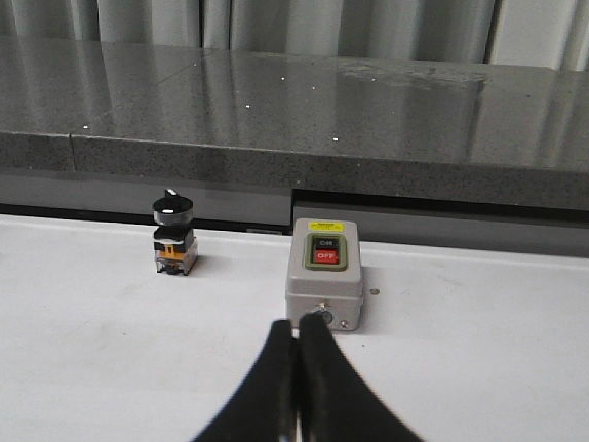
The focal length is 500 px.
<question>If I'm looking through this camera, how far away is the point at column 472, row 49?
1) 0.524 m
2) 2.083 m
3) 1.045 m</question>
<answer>3)</answer>
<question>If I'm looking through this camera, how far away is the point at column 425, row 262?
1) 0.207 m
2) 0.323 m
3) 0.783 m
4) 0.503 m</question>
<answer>4)</answer>
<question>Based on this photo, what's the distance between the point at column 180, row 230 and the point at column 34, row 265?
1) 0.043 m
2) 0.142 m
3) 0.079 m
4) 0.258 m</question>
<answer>2)</answer>
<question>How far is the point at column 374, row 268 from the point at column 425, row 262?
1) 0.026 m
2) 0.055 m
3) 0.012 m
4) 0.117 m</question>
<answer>2)</answer>
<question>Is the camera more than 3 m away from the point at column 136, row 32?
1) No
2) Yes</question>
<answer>1)</answer>
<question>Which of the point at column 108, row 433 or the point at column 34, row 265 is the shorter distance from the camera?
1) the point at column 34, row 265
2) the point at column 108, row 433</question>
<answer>2)</answer>
